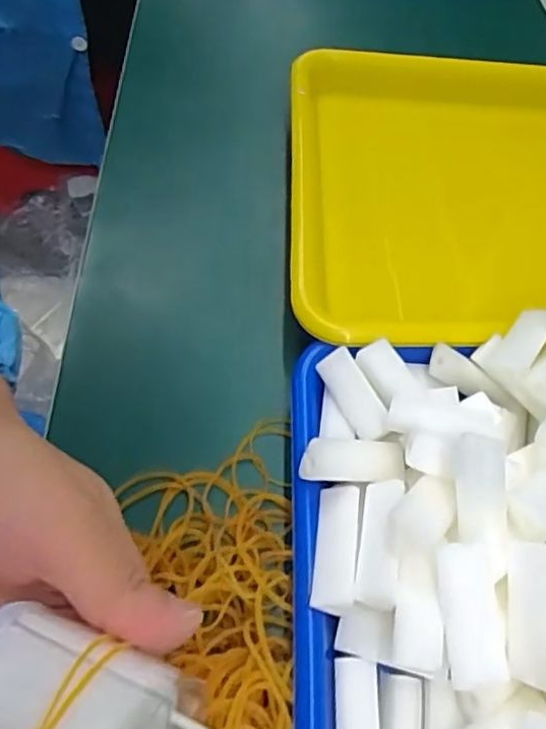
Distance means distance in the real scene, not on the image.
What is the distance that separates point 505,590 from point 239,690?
10.6cm

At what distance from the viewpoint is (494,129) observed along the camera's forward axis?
0.447 meters

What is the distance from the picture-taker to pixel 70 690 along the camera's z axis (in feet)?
0.579

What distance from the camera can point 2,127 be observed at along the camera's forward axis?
1067mm

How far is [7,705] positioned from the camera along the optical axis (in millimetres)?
179

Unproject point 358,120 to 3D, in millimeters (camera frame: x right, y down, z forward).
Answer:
(71, -202, 453)

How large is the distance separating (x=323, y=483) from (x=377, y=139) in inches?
12.73

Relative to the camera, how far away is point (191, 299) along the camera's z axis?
1.240ft

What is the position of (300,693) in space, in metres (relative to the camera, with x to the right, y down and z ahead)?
(0.013, 0.119, 0.249)

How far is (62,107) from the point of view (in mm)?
971

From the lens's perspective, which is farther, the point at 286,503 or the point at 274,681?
the point at 286,503

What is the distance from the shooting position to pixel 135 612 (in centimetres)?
19.6

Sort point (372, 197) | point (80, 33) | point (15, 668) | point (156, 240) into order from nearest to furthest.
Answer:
1. point (15, 668)
2. point (156, 240)
3. point (372, 197)
4. point (80, 33)

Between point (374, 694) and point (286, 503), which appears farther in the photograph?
point (286, 503)

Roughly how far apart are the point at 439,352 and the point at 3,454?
0.188m

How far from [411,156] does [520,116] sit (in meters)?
0.097

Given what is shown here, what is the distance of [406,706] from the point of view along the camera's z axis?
25.1 centimetres

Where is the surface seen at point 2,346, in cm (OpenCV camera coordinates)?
(-11.8, -1.2, 28.7)

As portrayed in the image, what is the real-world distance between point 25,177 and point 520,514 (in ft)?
4.055

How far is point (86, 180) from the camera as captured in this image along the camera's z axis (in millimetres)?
1194

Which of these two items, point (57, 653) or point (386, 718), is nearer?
point (57, 653)

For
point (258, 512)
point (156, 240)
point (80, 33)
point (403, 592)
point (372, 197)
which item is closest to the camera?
point (403, 592)

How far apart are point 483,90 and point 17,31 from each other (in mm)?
746
